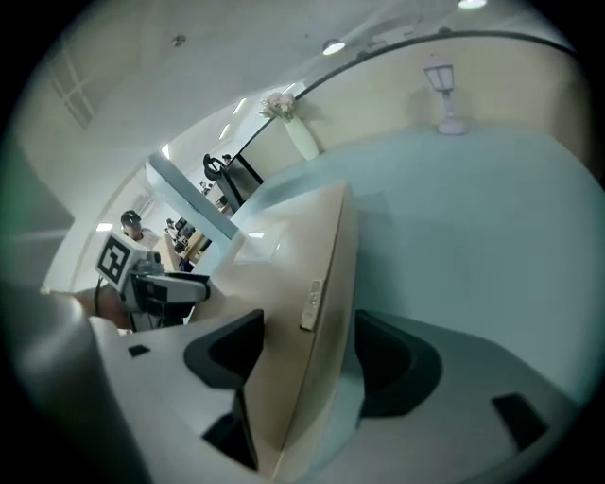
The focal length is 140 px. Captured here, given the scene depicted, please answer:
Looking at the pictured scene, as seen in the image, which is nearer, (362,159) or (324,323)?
(324,323)

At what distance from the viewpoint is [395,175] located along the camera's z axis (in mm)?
221

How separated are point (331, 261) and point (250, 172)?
1.022 m

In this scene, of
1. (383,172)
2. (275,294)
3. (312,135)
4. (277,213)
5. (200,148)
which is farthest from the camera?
(200,148)

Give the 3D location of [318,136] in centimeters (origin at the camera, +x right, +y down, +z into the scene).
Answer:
(4.0, -41.8, 50.2)

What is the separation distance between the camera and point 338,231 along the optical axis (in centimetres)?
11.5

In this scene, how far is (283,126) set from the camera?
1.723 ft

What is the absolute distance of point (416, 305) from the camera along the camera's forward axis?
9.7 centimetres

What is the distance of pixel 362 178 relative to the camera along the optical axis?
275mm

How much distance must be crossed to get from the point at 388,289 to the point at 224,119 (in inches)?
249.38

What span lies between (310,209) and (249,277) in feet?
0.301

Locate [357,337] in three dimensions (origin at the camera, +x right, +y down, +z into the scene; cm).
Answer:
(3.1, 6.1, 7.5)

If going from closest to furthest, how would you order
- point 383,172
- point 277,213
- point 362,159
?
1. point 277,213
2. point 383,172
3. point 362,159

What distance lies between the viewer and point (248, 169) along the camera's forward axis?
0.883 metres

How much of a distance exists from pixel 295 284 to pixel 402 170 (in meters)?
0.270

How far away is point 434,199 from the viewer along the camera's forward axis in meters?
0.145

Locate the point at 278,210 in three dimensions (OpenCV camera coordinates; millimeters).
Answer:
(-38, -36, 174)

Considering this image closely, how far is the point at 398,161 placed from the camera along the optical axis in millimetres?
244

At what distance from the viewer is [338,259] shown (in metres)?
0.108

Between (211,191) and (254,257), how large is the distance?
1.976 meters

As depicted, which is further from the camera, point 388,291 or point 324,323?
point 388,291

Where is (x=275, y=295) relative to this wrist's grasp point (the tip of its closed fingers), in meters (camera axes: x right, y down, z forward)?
(-0.019, -0.008, 0.000)

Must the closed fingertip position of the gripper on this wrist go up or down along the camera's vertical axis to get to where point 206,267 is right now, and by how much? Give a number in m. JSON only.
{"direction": "down", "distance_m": 0.061}

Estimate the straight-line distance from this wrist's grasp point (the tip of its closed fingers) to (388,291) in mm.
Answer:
85

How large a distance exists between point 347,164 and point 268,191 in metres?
0.374

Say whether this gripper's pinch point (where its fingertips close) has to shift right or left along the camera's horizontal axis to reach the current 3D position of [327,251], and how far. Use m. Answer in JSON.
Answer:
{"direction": "right", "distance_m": 0.022}

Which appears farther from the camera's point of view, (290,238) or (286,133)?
(286,133)
